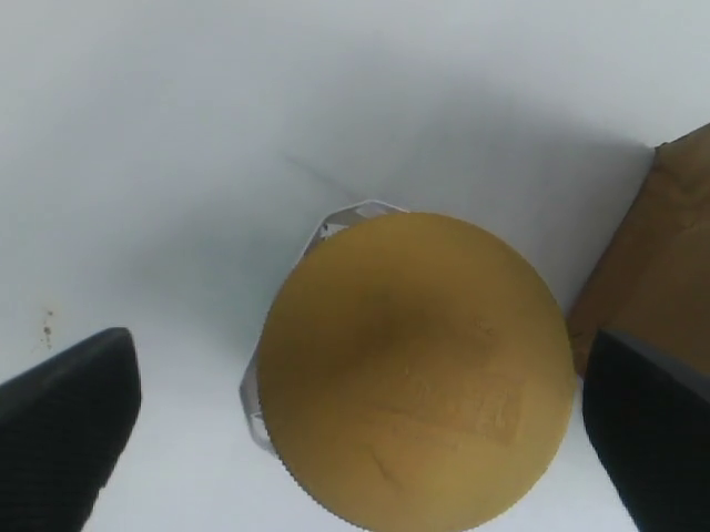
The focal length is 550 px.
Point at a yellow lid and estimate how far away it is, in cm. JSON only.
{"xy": [417, 381], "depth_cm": 15.7}
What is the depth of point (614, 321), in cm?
27.8
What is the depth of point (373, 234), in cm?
16.5
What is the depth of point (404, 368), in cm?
15.8
